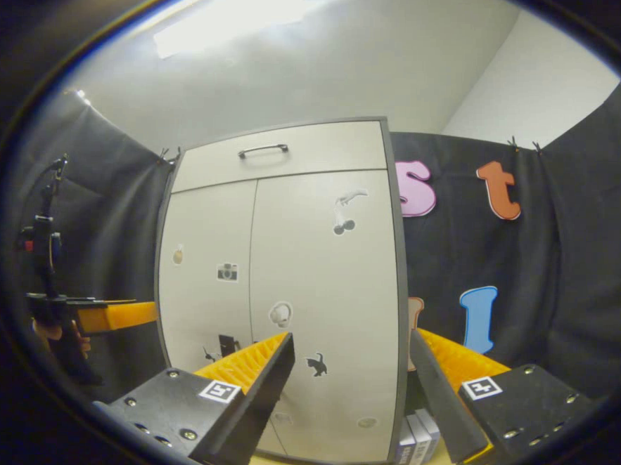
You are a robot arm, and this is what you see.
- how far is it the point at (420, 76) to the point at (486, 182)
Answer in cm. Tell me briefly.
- Just about 174.3 centimeters.
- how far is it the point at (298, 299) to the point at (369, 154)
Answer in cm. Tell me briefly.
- Just about 34.0 centimeters.
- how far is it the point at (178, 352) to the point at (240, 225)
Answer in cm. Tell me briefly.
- Just about 37.0 centimeters.
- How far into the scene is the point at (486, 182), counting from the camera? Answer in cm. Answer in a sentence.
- That's 62.8 centimeters.
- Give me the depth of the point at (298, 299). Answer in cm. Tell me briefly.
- 35.2 centimeters.
